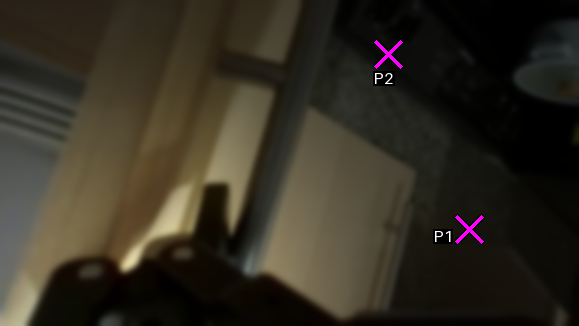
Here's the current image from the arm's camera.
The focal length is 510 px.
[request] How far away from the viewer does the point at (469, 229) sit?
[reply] 1.418 m
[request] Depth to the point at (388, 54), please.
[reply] 0.975 m
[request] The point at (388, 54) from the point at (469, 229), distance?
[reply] 0.660 m
